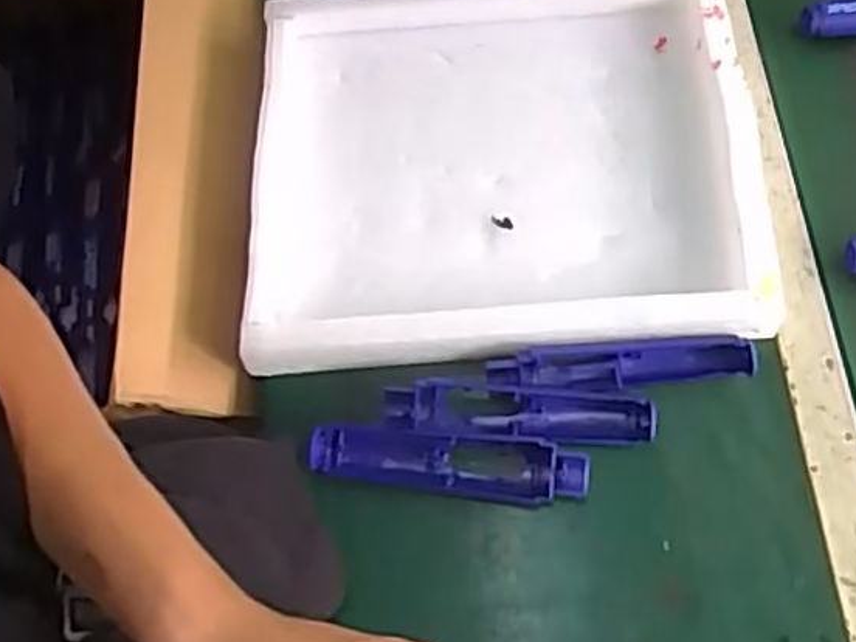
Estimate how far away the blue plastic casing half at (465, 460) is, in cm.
63.1
